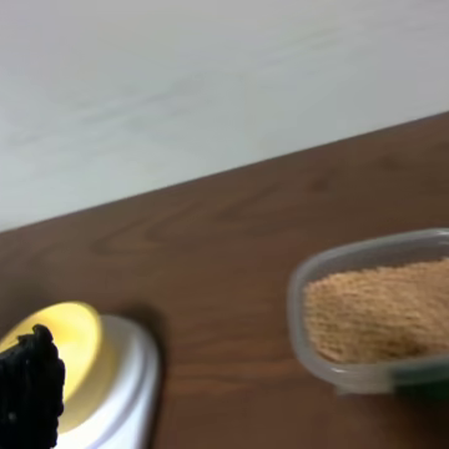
If the robot shifts sideways to the camera's right, does it go toward or away from the white scale at x=114, y=429?
1: toward
2: away from
Answer: 2
If the robot turned its wrist camera as little as possible so that the yellow scoop at x=72, y=322 just slipped out of view, would it turn right or left?
1: right
2: left
Answer: 1
